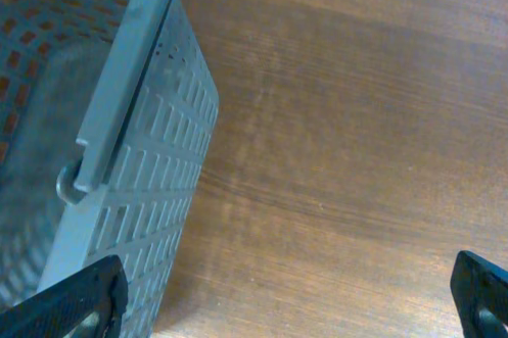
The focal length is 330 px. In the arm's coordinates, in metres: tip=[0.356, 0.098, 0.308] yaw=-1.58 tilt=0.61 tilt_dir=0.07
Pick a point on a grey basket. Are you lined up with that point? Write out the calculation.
Grey basket: pixel (87, 74)
Going straight down, the gripper lands at: (304, 221)
Offset right in the picture ≈ -0.278 m
Offset up in the picture ≈ 0.183 m
Picture right, in the arm's axes = (cos(yaw), sin(yaw)) = (cos(-1.58), sin(-1.58)) = (-0.009, -1.000)
Picture up, in the arm's axes = (-sin(yaw), cos(yaw)) = (1.000, -0.009)
Move = offset right * picture right + offset up * picture up = -0.278 * (-0.009, -1.000) + 0.183 * (1.000, -0.009) = (0.186, 0.276) m
Goal = tip + move = (0.356, 0.098) + (0.186, 0.276) = (0.542, 0.374) m
Length of the move = sqrt(0.186^2 + 0.276^2) = 0.333 m
Lined up (within 0.02 m)? 0.333 >= 0.02, so no
